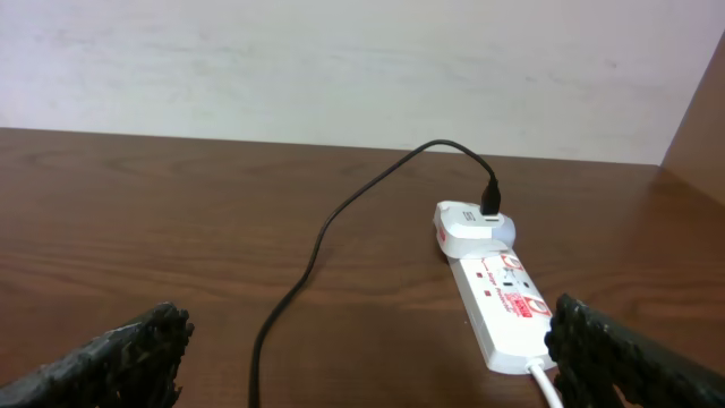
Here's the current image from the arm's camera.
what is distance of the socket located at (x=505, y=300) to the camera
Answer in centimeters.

about 29.8 centimeters

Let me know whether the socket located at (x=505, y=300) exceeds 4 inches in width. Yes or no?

no

